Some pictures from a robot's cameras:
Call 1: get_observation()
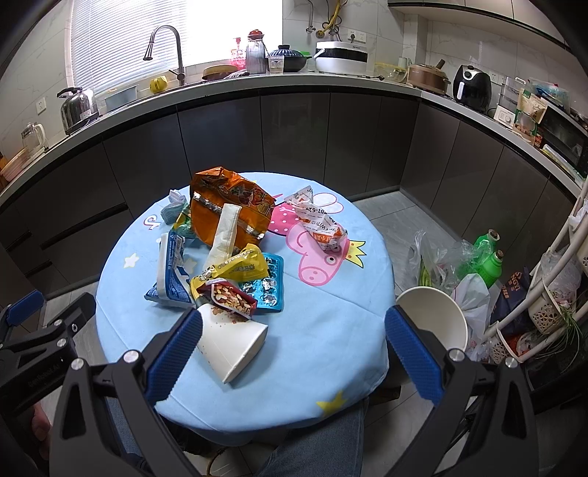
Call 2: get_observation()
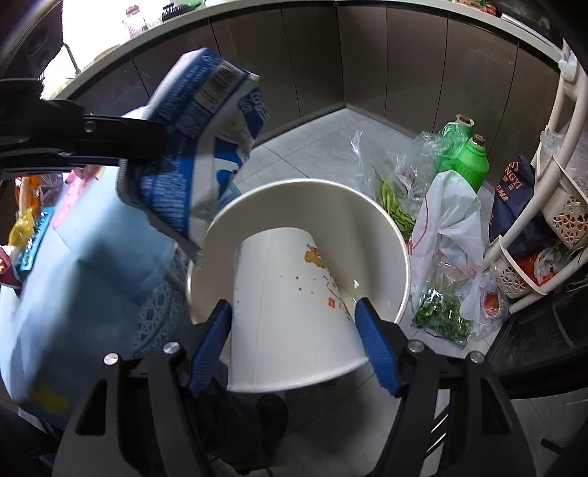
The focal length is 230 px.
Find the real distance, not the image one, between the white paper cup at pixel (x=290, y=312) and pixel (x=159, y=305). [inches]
About 17.1 inches

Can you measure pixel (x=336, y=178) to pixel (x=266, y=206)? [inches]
About 28.6 inches

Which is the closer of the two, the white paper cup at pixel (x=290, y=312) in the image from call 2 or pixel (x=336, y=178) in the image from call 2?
The white paper cup at pixel (x=290, y=312) in the image from call 2

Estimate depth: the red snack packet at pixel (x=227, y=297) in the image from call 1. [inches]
About 9.9 inches

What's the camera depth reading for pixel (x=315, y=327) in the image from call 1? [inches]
About 11.2 inches

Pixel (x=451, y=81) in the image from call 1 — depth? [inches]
About 38.7 inches

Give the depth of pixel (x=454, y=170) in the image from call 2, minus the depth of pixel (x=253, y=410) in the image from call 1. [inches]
12.0 inches

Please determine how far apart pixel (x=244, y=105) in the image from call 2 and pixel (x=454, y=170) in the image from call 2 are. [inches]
About 25.4 inches

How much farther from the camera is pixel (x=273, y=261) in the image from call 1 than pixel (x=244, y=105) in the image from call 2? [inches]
9.5 inches

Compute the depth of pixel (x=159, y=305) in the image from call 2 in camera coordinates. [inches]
About 16.1 inches

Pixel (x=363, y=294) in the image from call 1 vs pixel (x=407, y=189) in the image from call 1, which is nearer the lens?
Pixel (x=363, y=294) in the image from call 1

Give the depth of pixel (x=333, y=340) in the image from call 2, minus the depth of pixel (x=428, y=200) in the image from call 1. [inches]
-48.8 inches

